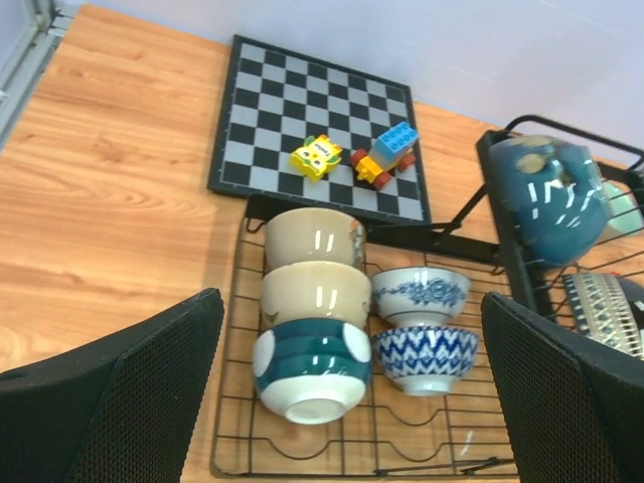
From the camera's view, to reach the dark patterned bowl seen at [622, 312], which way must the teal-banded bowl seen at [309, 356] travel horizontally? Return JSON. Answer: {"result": "right"}
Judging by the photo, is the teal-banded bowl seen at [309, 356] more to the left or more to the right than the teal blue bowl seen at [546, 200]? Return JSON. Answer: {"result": "left"}
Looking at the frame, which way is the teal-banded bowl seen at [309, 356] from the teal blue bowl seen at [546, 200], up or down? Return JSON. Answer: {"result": "down"}
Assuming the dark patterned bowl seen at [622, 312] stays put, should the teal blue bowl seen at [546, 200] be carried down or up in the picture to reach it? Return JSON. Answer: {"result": "down"}
